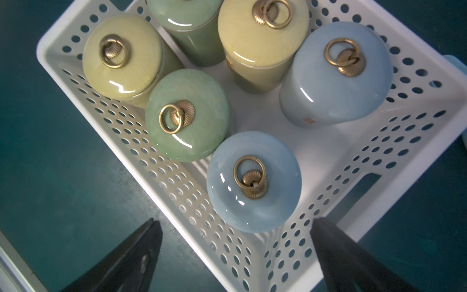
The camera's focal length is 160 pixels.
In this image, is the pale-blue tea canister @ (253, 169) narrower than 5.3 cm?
No.
